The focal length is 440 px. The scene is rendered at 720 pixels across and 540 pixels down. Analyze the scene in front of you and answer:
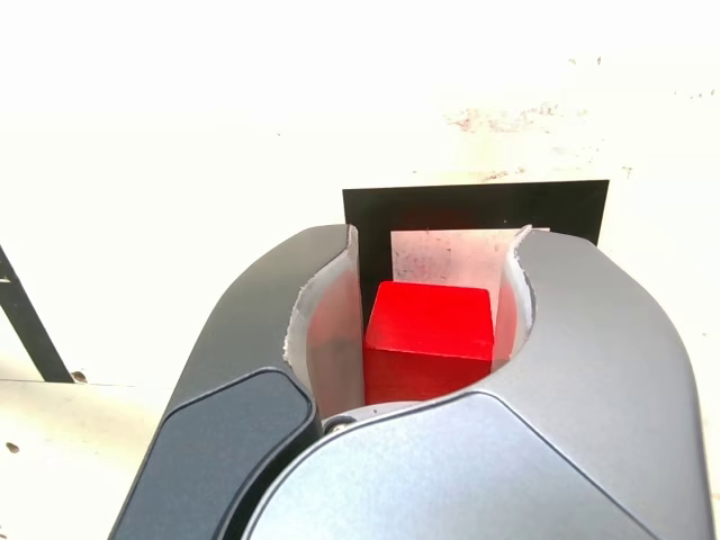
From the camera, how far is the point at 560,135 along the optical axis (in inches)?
5.98

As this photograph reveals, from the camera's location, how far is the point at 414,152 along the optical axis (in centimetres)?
16.2

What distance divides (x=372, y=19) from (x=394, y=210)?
0.220 ft

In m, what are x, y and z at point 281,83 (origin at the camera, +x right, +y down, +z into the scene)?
(-0.027, -0.067, 0.157)

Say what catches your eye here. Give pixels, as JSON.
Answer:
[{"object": "red cube", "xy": [428, 321]}]

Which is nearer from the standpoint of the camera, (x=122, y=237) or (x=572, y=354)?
(x=572, y=354)

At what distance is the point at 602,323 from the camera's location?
0.235 ft

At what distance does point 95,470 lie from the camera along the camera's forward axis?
0.291 meters

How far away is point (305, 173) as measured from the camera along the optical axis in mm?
172

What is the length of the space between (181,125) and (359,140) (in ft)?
0.228

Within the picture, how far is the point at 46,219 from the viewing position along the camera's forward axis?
19.9cm

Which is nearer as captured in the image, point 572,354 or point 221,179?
point 572,354

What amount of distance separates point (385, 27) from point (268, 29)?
0.040 m

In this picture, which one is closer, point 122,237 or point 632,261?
point 632,261

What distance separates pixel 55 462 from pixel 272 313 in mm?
305

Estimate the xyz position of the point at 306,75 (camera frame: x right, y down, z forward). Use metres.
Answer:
(-0.018, -0.069, 0.154)

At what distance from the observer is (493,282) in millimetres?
182

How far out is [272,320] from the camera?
84mm
